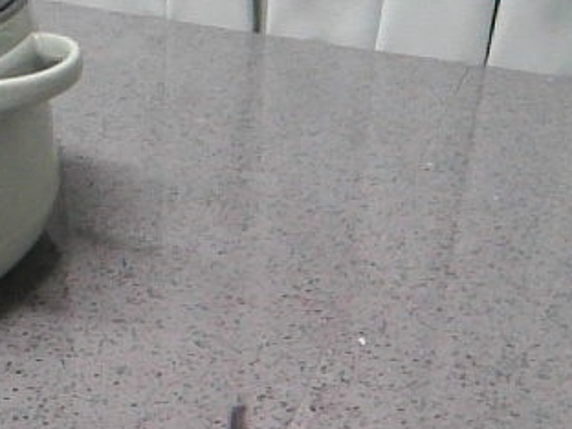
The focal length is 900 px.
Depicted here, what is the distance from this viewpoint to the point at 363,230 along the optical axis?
51.5cm

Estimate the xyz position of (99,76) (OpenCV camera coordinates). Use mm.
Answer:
(-144, -107, 697)

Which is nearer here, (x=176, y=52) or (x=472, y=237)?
(x=472, y=237)

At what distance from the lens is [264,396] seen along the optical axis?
1.252 feet

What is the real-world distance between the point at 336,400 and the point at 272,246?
0.128m

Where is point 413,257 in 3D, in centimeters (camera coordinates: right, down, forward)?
(6.8, 2.3, 49.2)

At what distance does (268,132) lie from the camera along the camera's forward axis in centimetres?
62.4

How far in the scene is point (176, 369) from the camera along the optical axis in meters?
0.393

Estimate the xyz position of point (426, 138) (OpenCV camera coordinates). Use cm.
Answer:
(9.5, -5.1, 63.3)

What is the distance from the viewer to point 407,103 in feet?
2.243

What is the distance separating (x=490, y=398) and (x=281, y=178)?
22.0cm

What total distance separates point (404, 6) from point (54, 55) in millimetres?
430

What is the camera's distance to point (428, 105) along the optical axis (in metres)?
0.682

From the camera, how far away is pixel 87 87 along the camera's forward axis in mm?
677

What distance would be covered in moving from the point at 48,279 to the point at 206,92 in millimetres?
273

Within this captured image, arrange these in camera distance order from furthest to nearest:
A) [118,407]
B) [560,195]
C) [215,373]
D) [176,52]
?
[176,52], [560,195], [215,373], [118,407]

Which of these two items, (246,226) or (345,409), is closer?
(345,409)

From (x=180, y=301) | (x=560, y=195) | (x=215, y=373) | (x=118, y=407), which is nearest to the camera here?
(x=118, y=407)

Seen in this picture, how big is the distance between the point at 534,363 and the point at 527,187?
0.182m

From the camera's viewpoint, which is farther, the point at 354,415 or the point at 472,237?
the point at 472,237

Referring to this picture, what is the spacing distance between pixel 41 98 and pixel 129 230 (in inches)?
5.90

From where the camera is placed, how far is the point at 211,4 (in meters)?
0.814

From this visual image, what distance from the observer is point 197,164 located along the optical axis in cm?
57.7
